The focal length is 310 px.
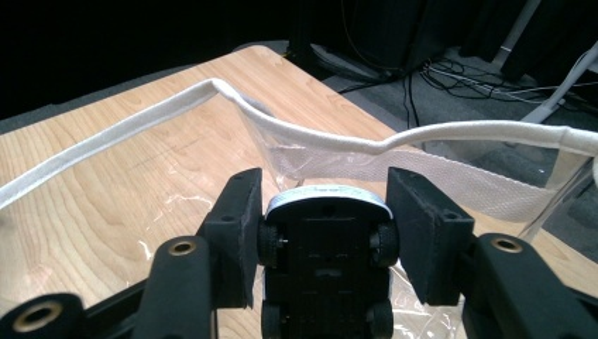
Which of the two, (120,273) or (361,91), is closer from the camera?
(120,273)

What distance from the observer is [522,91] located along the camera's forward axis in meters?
1.558

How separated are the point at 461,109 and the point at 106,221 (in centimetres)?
156.0

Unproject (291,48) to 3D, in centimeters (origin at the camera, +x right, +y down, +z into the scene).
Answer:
(-3.7, -62.2, 158.0)

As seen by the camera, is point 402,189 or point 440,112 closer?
point 402,189

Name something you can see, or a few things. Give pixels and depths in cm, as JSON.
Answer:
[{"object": "small toy car", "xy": [325, 254], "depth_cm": 8.9}]

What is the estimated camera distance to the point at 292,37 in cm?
152.8

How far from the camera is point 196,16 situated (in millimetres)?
1283

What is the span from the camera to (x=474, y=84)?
160.9 centimetres

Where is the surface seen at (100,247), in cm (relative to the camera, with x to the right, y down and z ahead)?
(-19.0, 7.5, 29.2)

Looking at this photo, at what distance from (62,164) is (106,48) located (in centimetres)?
117.0

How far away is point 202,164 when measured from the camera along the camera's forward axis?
0.365 meters

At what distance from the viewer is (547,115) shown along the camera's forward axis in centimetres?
141.6

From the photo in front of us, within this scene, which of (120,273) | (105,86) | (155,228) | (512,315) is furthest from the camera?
(105,86)

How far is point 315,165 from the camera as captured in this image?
18.7 centimetres

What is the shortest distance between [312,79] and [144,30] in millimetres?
995

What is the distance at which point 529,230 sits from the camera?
0.168m
